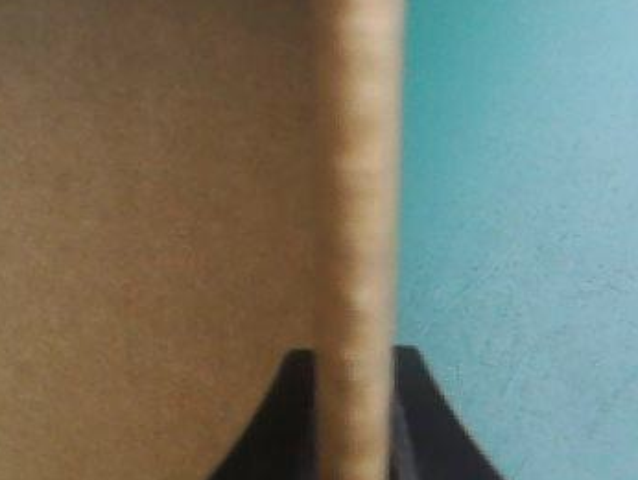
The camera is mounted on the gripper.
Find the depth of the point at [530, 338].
around 44.2 centimeters
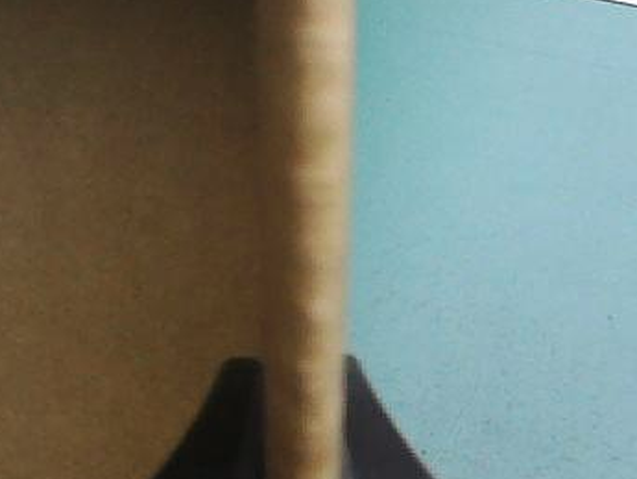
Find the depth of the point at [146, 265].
around 17.3 centimeters
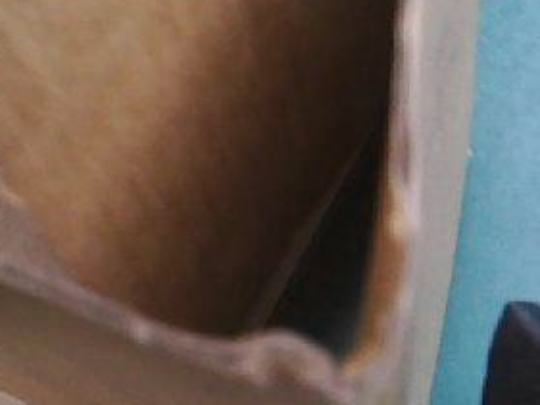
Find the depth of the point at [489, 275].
around 25.9 centimeters
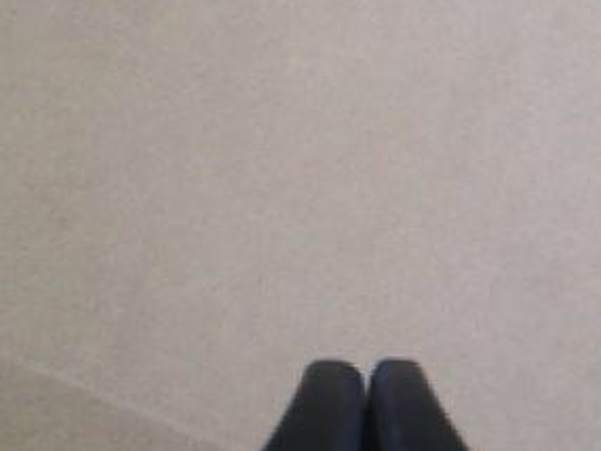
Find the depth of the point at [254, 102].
around 32.2 centimeters
